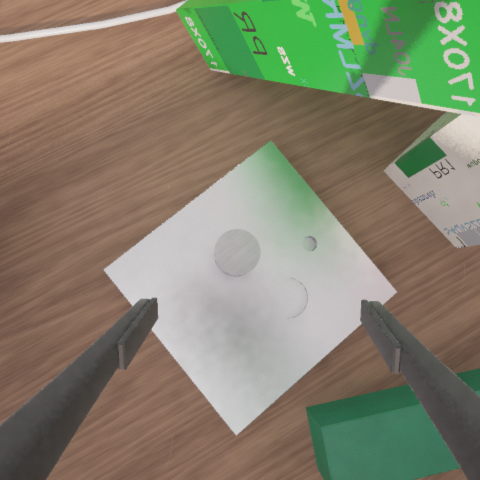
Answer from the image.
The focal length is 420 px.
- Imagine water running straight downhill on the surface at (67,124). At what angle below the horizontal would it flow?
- approx. 0°
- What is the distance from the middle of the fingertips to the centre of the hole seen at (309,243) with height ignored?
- approx. 0.056 m
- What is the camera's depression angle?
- approx. 82°
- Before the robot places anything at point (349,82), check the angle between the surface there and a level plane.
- approx. 90°
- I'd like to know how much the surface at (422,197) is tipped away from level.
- approx. 90°
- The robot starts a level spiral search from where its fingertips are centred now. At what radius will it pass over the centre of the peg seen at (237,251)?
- approx. 0.028 m
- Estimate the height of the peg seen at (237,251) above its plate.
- approx. 0.026 m
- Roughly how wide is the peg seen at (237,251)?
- approx. 0.026 m
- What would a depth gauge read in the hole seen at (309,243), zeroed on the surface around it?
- approx. 0.007 m
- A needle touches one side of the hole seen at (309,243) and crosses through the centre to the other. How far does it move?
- approx. 0.010 m
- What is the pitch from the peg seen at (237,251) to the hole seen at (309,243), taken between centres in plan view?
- approx. 0.048 m
